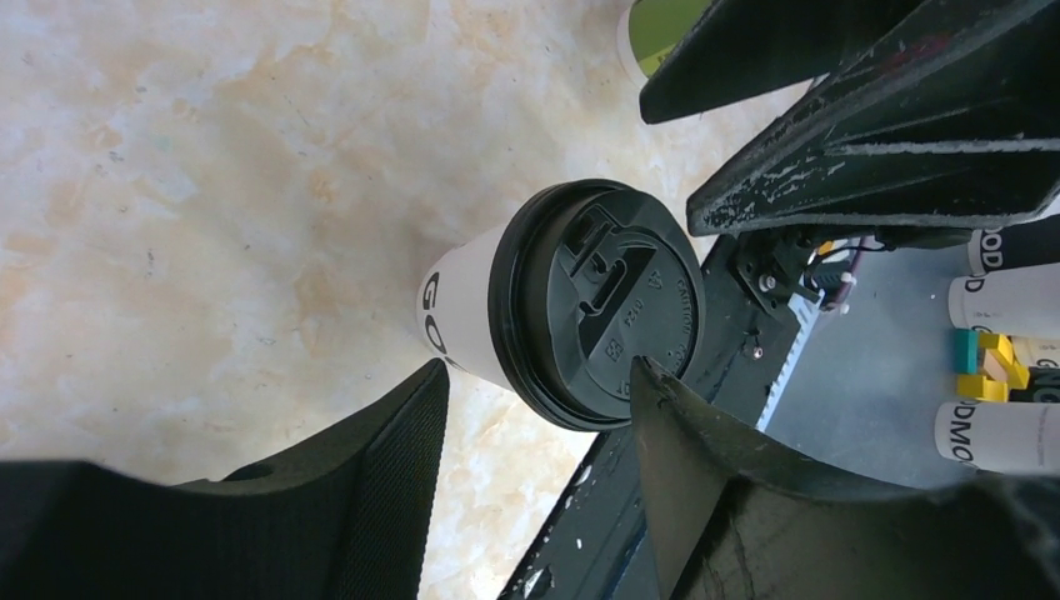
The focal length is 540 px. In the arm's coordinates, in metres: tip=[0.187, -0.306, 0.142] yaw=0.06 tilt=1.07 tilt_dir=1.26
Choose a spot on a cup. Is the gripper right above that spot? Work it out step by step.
Cup: pixel (564, 294)
Where the gripper would land: (492, 367)
Offset right in the image: about 0.016 m
Offset up in the image: about 0.023 m
Image right, in the arm's axes = (cos(yaw), sin(yaw)) = (cos(0.06), sin(0.06)) = (0.998, 0.060)
Image up, in the arm's axes = (-sin(yaw), cos(yaw)) = (-0.060, 0.998)
Move = offset right * image right + offset up * image up = 0.016 * (0.998, 0.060) + 0.023 * (-0.060, 0.998) = (0.015, 0.024) m
New position = tip + move = (0.187, -0.306) + (0.015, 0.024) = (0.202, -0.282) m
Distance to move = sqrt(0.015^2 + 0.024^2) = 0.028 m
Lined up (within 0.02 m)? 0.028 >= 0.02, so no
